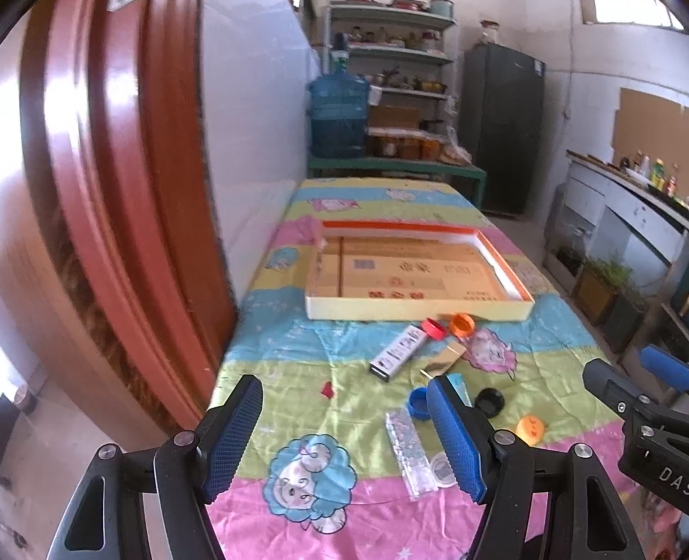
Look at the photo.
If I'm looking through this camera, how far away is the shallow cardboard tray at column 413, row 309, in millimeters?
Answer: about 333 millimeters
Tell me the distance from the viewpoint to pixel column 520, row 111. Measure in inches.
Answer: about 66.7 inches
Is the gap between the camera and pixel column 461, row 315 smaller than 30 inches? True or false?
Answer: true
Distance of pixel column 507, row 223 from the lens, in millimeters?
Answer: about 2121 millimeters
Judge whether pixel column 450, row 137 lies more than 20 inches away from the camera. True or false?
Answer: true
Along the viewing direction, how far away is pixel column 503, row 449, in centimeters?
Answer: about 6.1 centimeters
